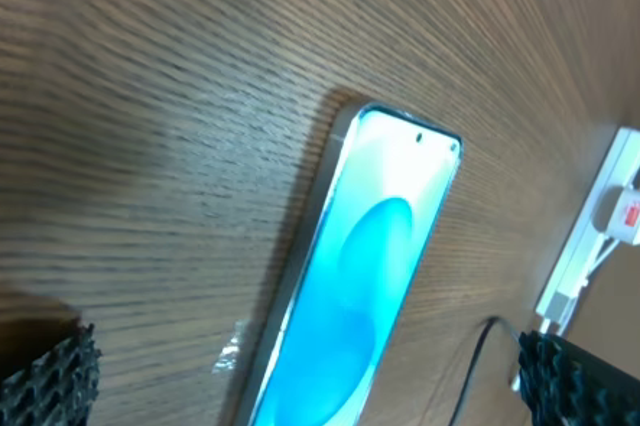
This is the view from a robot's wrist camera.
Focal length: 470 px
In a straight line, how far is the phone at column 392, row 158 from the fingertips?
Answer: Estimated at 7.0 centimeters.
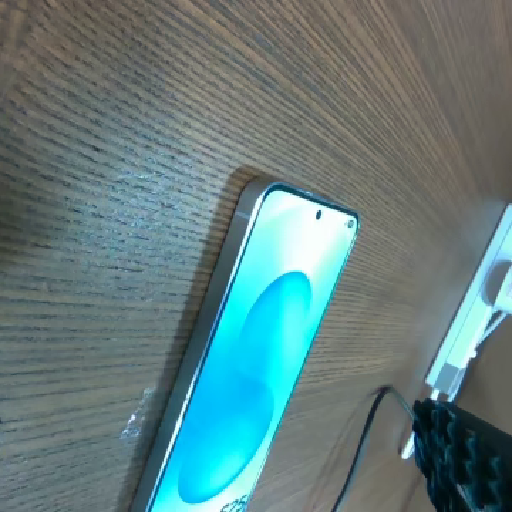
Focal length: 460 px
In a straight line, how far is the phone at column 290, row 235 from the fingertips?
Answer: Estimated at 7.2 centimeters.
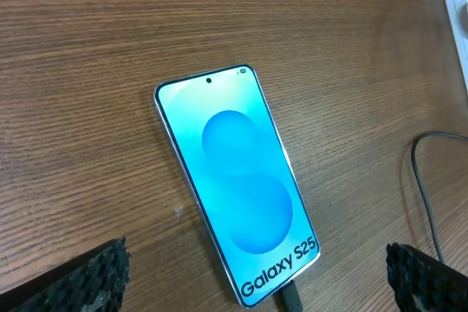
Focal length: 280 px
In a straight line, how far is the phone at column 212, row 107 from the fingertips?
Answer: Estimated at 10.5 centimeters.
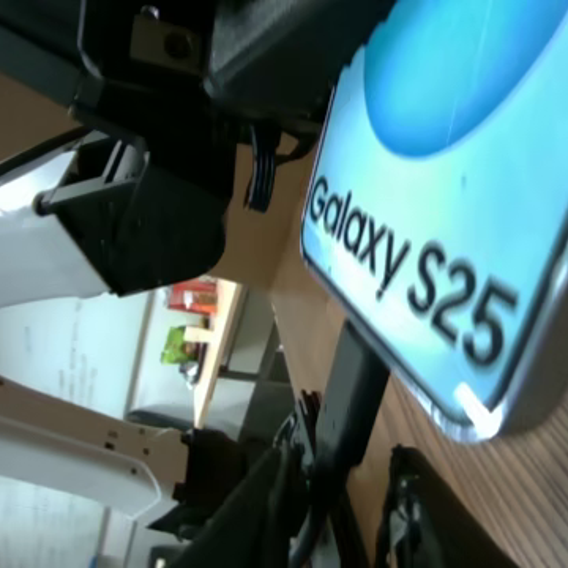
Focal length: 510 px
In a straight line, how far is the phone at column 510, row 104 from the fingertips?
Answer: Estimated at 7.0 centimeters.
